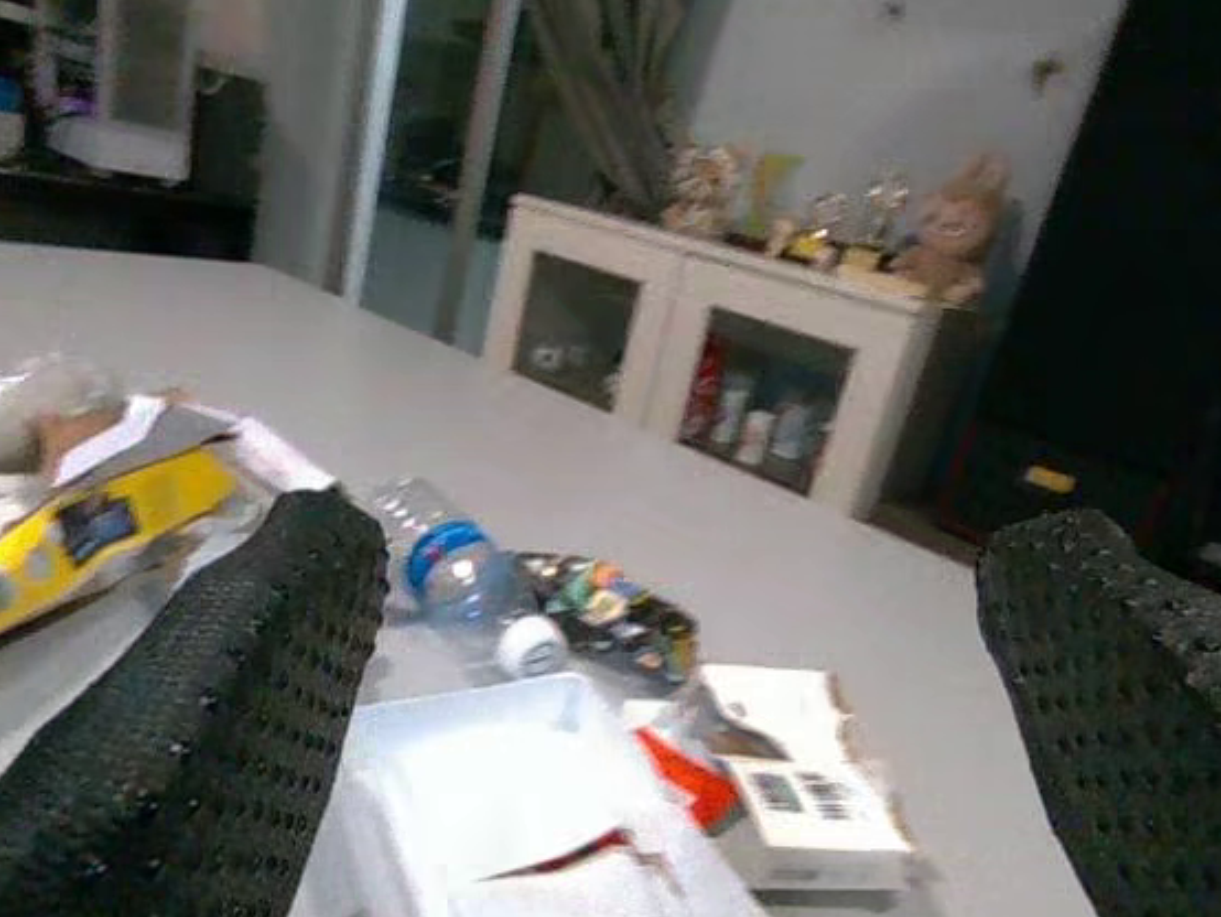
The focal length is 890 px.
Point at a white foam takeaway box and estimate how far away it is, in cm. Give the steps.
Pixel: (470, 790)
Endpoints: (336, 843), (706, 838)
Size in the image = √((706 - 336)² + (843 - 838)²) = 370 px
True size ≈ 11.7 cm
Distance from the camera = focal length × true size / size in the image = 890 × 11.7 / 370 = 28.1 cm
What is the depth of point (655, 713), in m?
0.387
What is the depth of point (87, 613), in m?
0.382
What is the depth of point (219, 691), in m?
0.062
